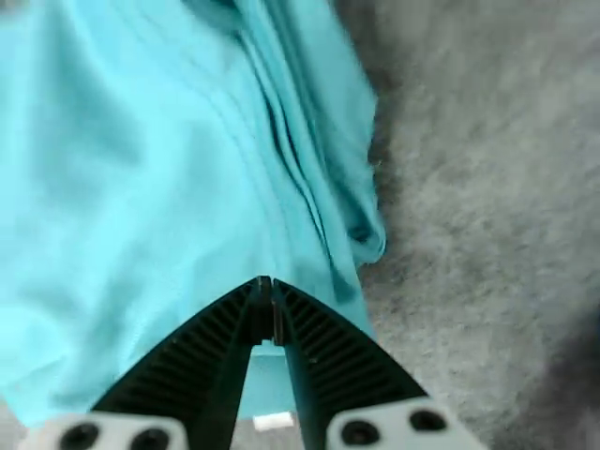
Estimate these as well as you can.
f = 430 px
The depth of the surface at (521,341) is 7.7 inches.
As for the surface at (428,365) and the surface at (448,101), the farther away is the surface at (428,365).
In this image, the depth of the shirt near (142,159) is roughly 6.2 inches.
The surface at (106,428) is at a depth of 2.8 inches.
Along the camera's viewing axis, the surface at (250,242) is 6.4 inches out.
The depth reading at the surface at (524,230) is 6.9 inches.
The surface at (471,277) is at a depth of 7.2 inches.
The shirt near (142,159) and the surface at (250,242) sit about 2.0 inches from each other.
